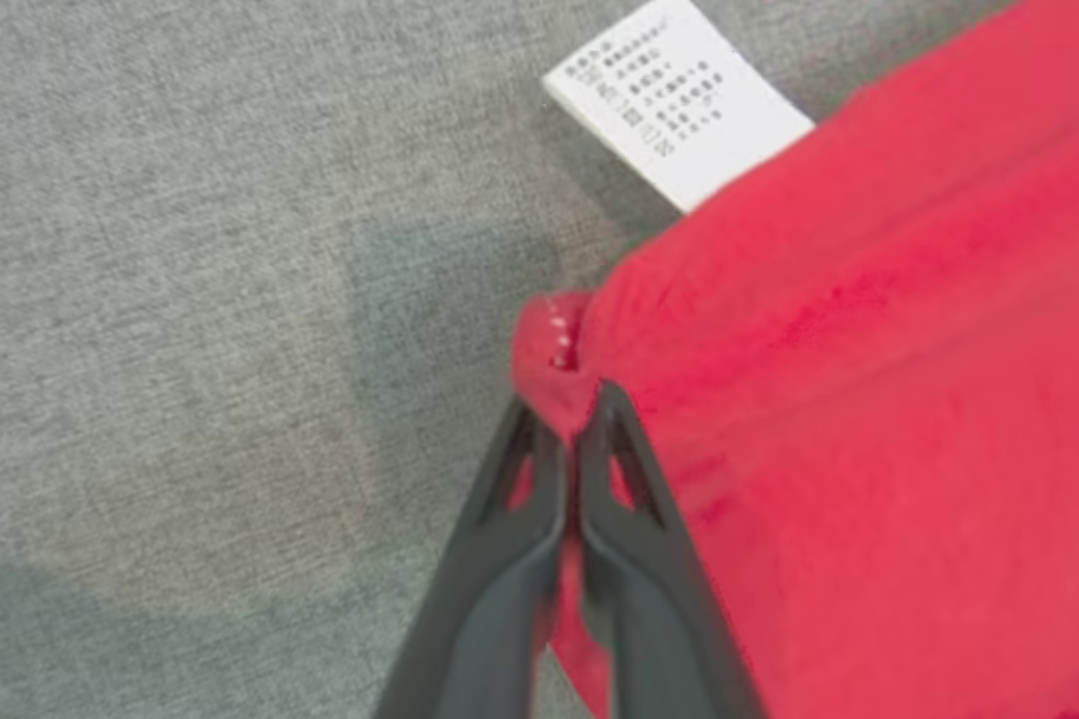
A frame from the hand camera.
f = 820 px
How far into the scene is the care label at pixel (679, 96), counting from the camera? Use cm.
I'd estimate 12.6 centimetres.
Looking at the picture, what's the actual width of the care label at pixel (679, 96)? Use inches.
1.2 inches or so.
